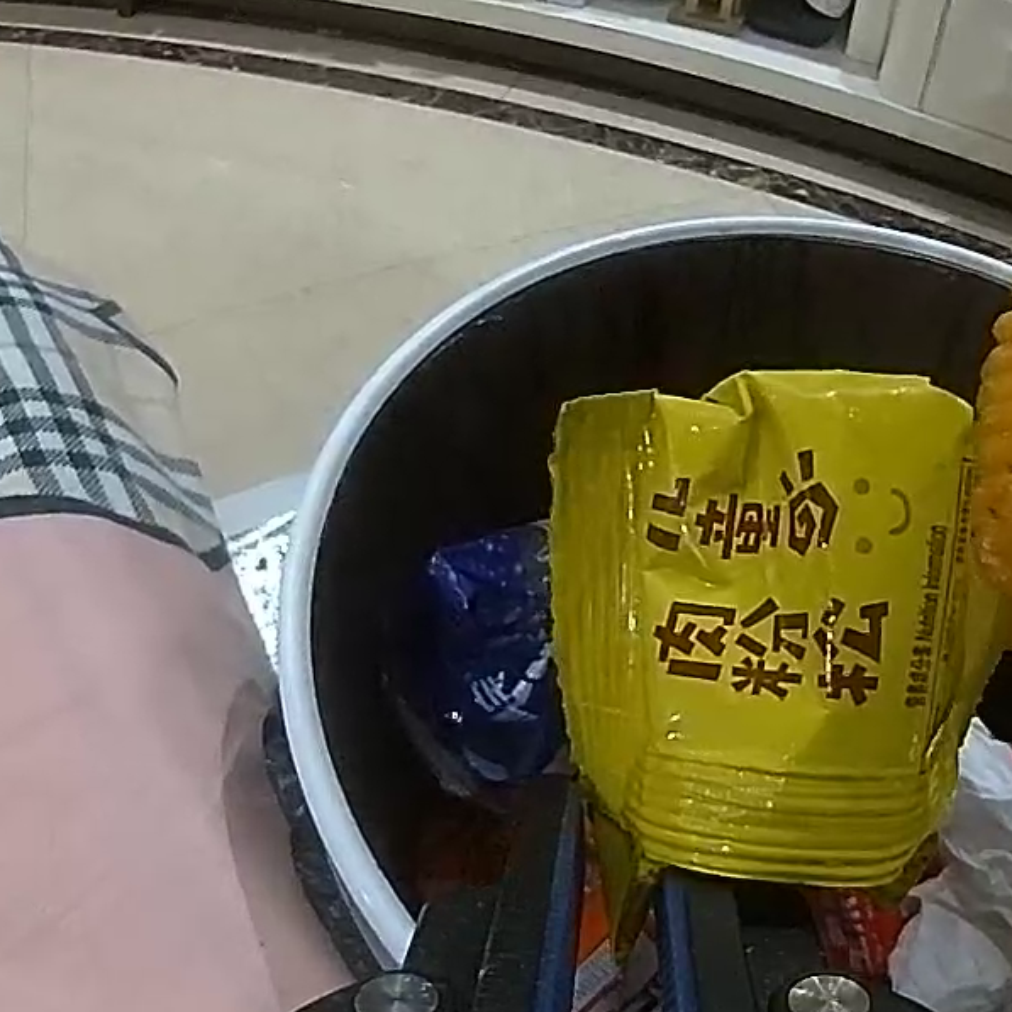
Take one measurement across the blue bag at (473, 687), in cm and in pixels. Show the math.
Actual size ~ 4.8 cm
Edges: (462, 540), (483, 806)
Size in the image = sqrt((483 - 462)**2 + (806 - 540)**2) = 267 px
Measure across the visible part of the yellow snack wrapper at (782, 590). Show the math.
Actual size ~ 4.8 cm
Edges: (774, 372), (793, 885)
Size in the image = sqrt((793 - 774)**2 + (885 - 372)**2) = 513 px
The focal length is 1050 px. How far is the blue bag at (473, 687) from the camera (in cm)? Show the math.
Depth = focal length * actual size / size in the image = 1050 * 4.8 / 267 = 18.9 cm
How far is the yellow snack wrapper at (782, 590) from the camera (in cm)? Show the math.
Depth = focal length * actual size / size in the image = 1050 * 4.8 / 513 = 9.8 cm
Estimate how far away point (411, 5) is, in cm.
115.7
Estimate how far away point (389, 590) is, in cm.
17.7
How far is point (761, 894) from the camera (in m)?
0.094
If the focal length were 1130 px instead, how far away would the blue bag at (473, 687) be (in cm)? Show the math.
Depth = focal length * actual size / size in the image = 1130 * 4.8 / 267 = 20.3 cm
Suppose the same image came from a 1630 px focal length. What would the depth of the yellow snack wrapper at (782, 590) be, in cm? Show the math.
Depth = focal length * actual size / size in the image = 1630 * 4.8 / 513 = 15.3 cm
